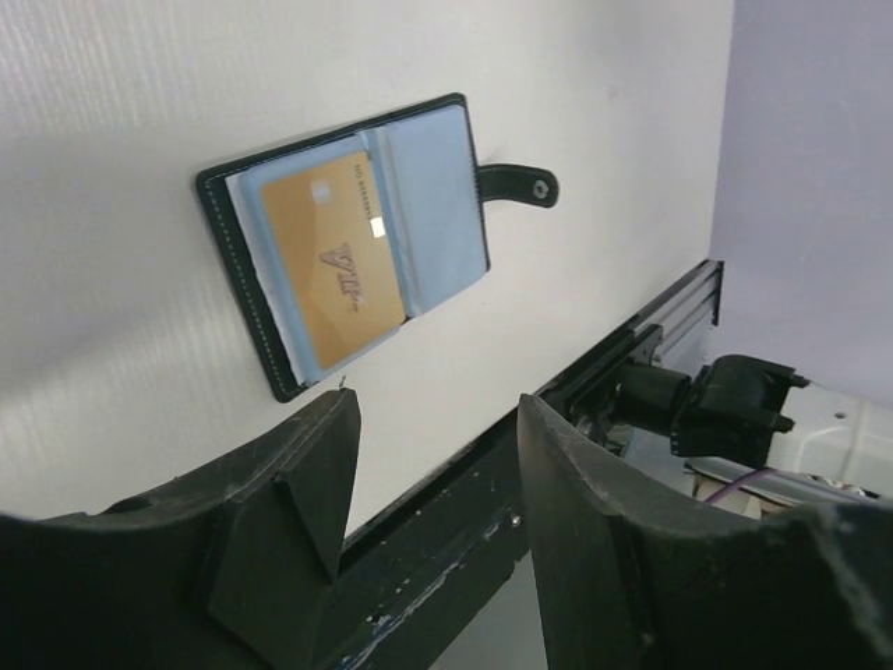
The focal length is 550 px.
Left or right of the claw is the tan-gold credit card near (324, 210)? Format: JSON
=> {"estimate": "left"}
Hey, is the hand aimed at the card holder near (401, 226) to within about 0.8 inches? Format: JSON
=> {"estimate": false}
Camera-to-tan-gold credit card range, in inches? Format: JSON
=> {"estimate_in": 9.0}
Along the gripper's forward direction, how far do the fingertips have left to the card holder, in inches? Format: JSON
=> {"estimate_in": 5.0}
